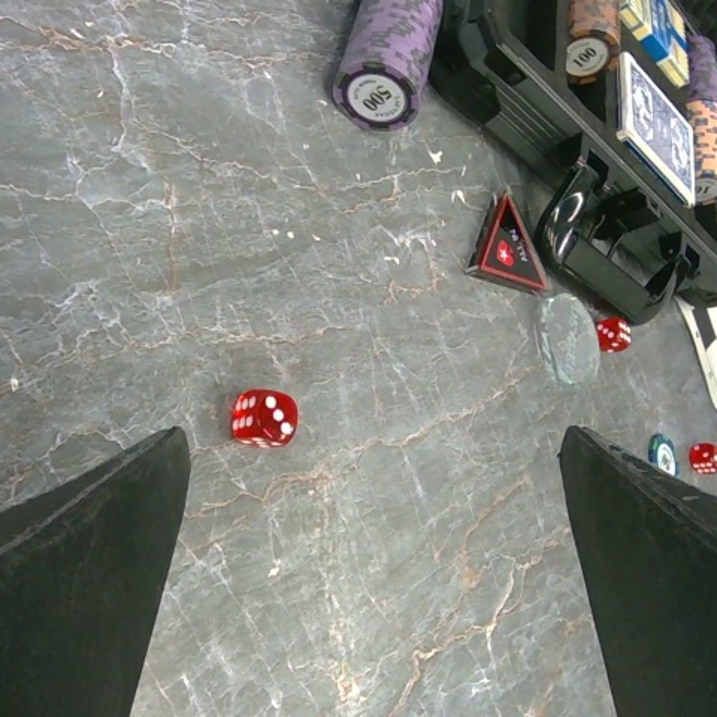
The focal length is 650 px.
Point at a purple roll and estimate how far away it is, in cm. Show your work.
Location: (383, 70)
Endpoints: (346, 51), (427, 70)
Size in the image = √((427 − 346)² + (70 − 51)²) = 83 px
Physical size ≈ 3.7 cm
Distance from the camera = focal length × physical size / size in the image = 650 × 3.7 / 83 = 29.0 cm
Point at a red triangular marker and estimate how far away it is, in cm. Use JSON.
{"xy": [505, 265], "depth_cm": 35.8}
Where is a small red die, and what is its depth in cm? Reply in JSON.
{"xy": [704, 454], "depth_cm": 48.4}
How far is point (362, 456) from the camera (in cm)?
27.0
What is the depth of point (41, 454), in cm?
18.8
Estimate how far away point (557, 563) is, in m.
0.35
